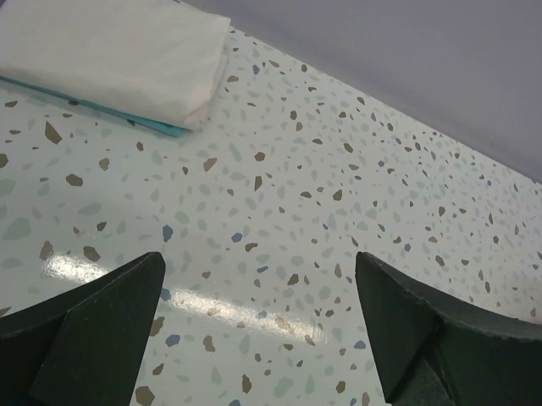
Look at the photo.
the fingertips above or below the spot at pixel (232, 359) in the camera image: Above
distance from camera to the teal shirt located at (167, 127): 17.4 in
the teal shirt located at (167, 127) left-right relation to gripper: Left
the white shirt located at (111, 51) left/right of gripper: Left
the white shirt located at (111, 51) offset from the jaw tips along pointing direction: 13.3 in
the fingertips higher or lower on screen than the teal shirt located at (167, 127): Lower
